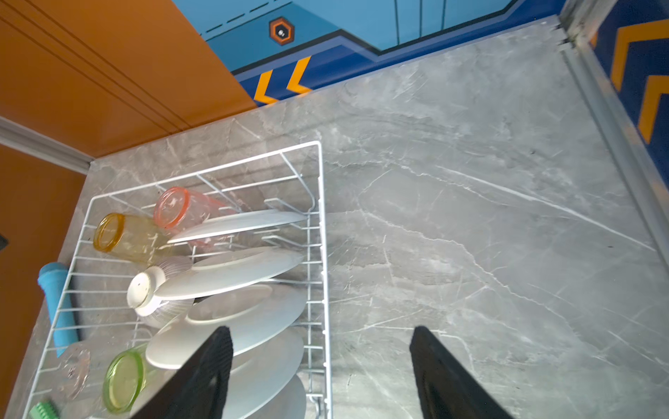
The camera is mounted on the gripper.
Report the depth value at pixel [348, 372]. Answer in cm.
31.6
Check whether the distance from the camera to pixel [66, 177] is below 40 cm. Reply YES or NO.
NO
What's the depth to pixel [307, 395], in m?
0.312
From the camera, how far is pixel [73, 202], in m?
0.668
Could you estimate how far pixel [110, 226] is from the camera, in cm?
37.6
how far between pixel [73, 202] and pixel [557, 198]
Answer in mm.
1106
